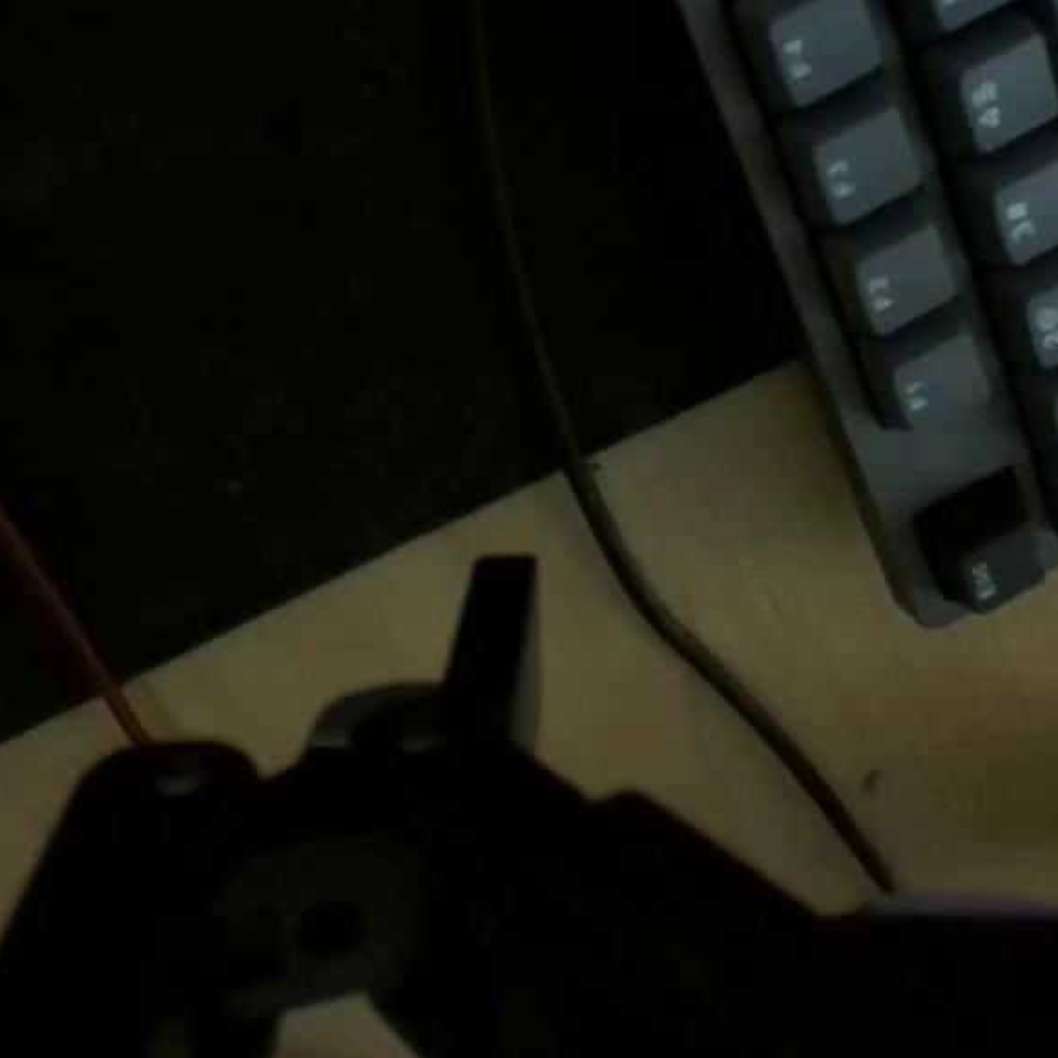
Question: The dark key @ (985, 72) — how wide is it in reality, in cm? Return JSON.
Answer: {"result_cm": 1.8}

